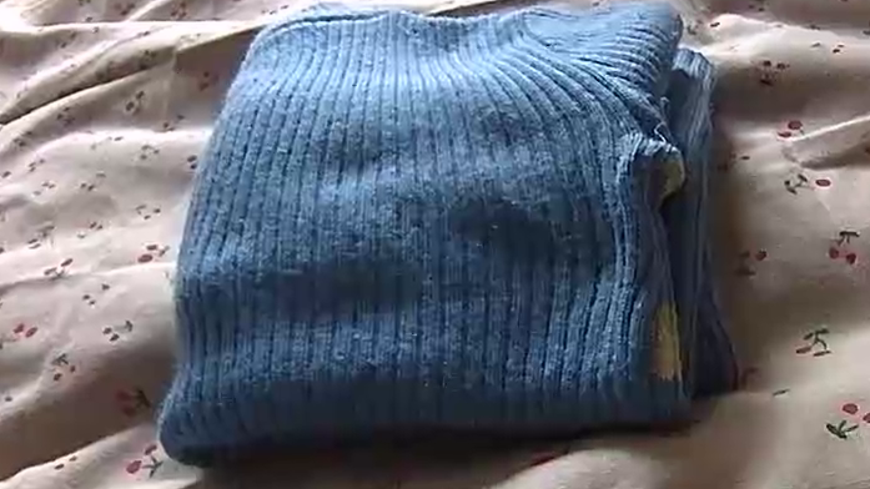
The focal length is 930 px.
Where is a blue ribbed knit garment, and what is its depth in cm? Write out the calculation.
Pixel: (444, 221)
Edge pixels: (183, 240), (708, 202)
Span in the image = √((708 − 183)² + (240 − 202)²) = 526 px
Actual span ≈ 17.1 cm
Depth = focal length × actual span ÷ span in the image = 930 × 17.1 ÷ 526 = 30.2 cm
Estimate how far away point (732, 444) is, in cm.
23.9
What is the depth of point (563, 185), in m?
0.286
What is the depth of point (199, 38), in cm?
49.4
